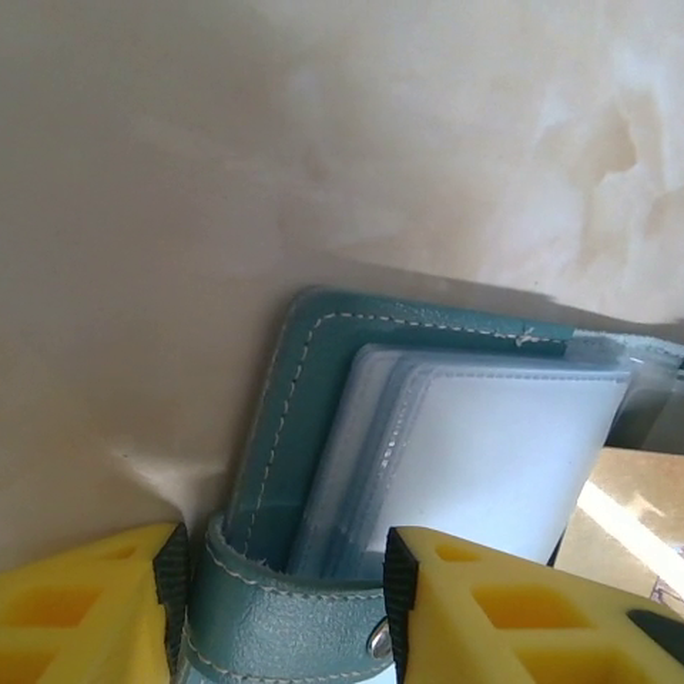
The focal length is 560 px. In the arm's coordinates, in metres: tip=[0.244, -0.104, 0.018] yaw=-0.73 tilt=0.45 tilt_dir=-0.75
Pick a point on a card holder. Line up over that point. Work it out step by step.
Card holder: pixel (264, 413)
Going straight down, the gripper lands at: (287, 551)
Offset right in the picture ~ -0.003 m
Offset up in the picture ~ 0.027 m
Picture right, in the arm's axes = (cos(yaw), sin(yaw)) = (cos(-0.73), sin(-0.73)) = (0.745, -0.667)
Picture up, in the arm's axes = (-sin(yaw), cos(yaw)) = (0.667, 0.745)
Move = offset right * picture right + offset up * picture up = -0.003 * (0.745, -0.667) + 0.027 * (0.667, 0.745) = (0.016, 0.022) m
Goal = tip + move = (0.244, -0.104) + (0.016, 0.022) = (0.260, -0.082) m
Length of the move = sqrt(0.016**2 + 0.022**2) = 0.027 m
Lined up before moving (within 0.02 m)? 0.027 >= 0.02, so no
